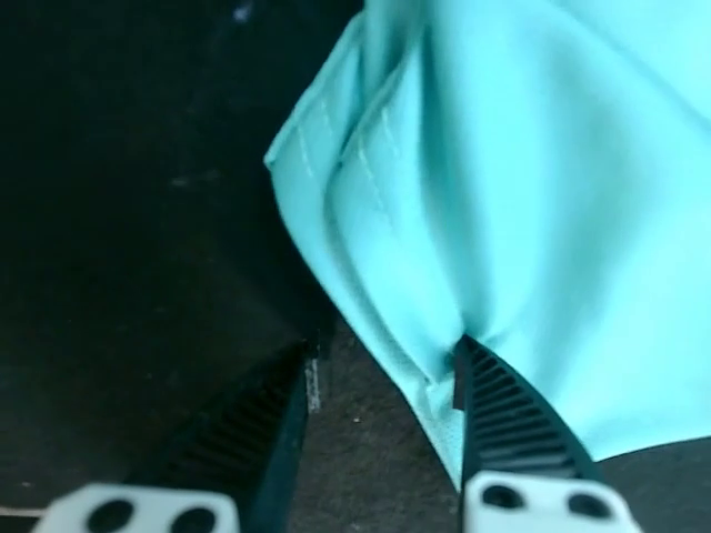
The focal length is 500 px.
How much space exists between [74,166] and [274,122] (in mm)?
45

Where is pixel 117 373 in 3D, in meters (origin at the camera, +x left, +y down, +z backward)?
(0.070, 0.029, -0.138)

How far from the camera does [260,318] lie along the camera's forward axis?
0.410ft

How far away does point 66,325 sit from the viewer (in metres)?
0.131

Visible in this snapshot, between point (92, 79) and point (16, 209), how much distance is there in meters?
0.039

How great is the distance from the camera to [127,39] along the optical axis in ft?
0.306

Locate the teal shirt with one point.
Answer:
(521, 201)

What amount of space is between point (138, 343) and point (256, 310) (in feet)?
0.115

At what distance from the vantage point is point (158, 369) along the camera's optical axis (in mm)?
136

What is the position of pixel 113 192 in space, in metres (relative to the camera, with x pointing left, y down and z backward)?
(0.056, -0.016, -0.110)

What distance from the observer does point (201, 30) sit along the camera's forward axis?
92 millimetres

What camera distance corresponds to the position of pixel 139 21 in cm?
9.1

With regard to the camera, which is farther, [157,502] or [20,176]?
[20,176]

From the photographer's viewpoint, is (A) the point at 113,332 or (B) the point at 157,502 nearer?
(B) the point at 157,502

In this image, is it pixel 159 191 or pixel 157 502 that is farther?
pixel 159 191

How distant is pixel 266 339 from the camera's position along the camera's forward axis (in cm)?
12.9

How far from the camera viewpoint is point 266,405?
0.325 ft

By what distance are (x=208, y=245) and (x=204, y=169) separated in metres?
0.019
